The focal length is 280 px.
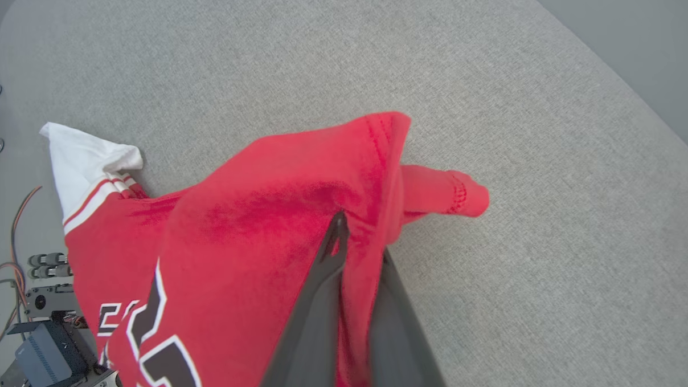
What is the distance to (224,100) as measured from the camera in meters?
0.240

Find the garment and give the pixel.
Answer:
(252, 216)

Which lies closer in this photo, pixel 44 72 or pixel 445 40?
pixel 445 40

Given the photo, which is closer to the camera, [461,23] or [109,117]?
[461,23]

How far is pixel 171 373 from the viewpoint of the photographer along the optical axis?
123 millimetres

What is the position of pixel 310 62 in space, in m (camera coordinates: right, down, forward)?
(-0.028, -0.111, 0.236)

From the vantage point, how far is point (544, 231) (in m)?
0.198

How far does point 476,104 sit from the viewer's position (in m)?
0.218

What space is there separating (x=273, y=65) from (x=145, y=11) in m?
0.161

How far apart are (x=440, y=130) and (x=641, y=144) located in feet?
0.523

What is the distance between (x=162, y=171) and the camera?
0.241 metres

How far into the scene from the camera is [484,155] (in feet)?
0.688

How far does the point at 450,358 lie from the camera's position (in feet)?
0.619

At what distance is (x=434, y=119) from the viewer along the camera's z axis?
8.56 inches

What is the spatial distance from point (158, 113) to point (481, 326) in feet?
1.033

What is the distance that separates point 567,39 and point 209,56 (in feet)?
1.032

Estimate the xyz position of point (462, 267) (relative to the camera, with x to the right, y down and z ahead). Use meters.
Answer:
(0.084, 0.052, 0.197)

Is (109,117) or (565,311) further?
(109,117)
